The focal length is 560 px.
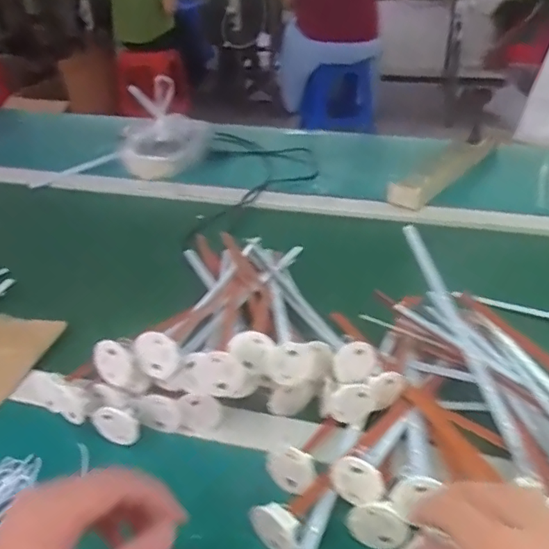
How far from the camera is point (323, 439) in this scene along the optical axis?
1.494 ft

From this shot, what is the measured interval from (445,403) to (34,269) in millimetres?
646

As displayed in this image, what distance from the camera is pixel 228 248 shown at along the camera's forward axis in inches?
28.10

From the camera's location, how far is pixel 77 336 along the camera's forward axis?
59.4 cm

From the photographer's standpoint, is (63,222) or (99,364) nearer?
(99,364)

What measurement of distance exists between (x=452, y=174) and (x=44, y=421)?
669 millimetres

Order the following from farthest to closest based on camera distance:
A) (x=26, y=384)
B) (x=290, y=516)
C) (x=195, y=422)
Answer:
1. (x=26, y=384)
2. (x=195, y=422)
3. (x=290, y=516)

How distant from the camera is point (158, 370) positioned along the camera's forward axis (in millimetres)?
457

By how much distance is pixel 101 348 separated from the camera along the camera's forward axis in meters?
0.449

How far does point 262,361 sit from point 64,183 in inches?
26.88

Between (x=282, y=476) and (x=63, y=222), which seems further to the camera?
(x=63, y=222)

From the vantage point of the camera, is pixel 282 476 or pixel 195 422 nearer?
pixel 282 476

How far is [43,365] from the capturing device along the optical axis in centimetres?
56.8

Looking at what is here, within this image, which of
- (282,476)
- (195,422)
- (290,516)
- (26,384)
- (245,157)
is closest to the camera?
(290,516)

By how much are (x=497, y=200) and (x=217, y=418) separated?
0.739 m

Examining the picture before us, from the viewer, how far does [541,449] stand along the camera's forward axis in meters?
0.412

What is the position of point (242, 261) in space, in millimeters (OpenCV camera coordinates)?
(-39, -16, 678)

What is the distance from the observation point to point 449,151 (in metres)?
0.885

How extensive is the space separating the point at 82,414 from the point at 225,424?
0.123m

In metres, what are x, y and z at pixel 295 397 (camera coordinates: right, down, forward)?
(0.019, 0.110, 0.496)

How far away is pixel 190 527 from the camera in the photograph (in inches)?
16.15

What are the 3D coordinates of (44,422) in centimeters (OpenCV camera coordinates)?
(-20.4, 13.1, 49.2)

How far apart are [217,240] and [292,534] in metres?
0.426
